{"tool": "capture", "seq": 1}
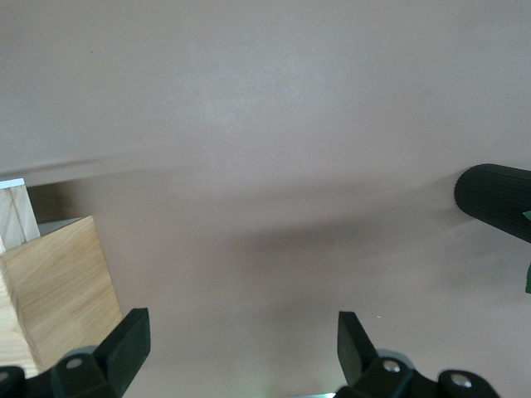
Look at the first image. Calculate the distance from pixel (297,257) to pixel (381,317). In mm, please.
202 millimeters.
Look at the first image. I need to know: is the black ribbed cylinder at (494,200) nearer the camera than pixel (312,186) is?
Yep.
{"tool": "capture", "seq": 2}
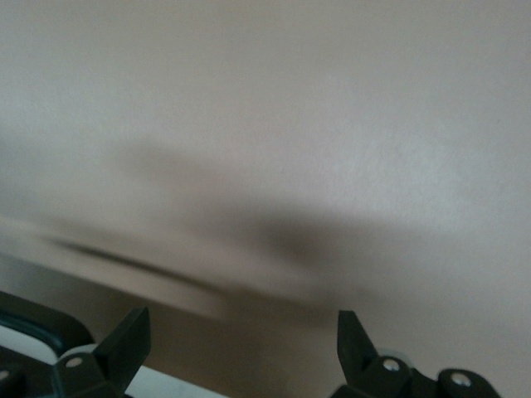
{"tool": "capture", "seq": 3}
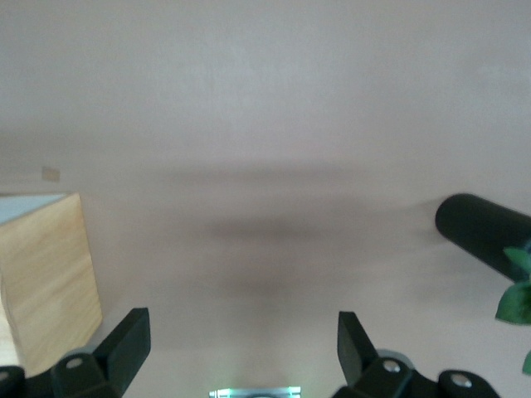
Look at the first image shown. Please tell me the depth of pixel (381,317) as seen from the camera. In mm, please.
609 millimeters.
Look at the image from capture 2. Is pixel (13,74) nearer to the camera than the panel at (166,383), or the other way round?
The panel at (166,383).
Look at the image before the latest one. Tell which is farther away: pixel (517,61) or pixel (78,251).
Pixel (78,251).
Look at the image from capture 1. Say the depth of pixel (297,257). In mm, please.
586 millimeters.
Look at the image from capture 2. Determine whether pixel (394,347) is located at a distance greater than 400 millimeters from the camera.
Nope.
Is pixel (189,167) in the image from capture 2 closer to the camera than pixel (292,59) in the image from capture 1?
Yep.
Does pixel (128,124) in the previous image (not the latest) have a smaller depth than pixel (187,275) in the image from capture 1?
Yep.
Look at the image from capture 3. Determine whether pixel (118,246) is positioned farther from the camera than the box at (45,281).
Yep.
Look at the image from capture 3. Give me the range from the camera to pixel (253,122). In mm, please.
537 millimeters.
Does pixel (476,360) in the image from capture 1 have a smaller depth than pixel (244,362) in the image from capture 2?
Nope.
